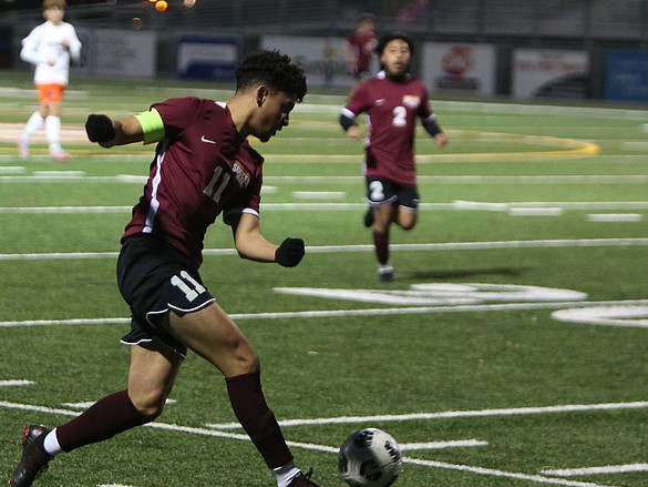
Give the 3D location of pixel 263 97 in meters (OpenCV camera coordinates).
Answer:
(-0.23, -0.54, 7.08)

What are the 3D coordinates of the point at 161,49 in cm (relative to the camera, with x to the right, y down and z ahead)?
(-487, -581, 5703)

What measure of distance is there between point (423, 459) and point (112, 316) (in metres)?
4.22

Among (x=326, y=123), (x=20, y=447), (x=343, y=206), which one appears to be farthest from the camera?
(x=326, y=123)

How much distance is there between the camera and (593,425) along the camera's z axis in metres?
9.44

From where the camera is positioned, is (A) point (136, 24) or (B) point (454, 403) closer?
(B) point (454, 403)

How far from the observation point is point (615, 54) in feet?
160

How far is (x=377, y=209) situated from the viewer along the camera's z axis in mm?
14424

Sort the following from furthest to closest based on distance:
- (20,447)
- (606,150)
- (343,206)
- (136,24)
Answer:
1. (136,24)
2. (606,150)
3. (343,206)
4. (20,447)

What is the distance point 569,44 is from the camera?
52.7 m

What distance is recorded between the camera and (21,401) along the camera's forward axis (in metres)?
9.24

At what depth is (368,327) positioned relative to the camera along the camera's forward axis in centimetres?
1222

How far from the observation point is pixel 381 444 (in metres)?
7.32

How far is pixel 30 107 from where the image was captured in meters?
38.3

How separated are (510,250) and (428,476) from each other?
8.98 metres

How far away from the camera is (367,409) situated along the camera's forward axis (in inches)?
374

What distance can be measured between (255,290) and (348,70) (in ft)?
130

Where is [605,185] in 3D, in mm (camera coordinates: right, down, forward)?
(3520, -725, 24263)

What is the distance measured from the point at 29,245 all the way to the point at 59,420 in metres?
7.11

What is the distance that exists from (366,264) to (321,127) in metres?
19.9

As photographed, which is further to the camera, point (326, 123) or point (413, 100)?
point (326, 123)

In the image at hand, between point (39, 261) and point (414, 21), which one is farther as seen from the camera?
point (414, 21)

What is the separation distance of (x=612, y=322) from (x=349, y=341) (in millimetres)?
2243
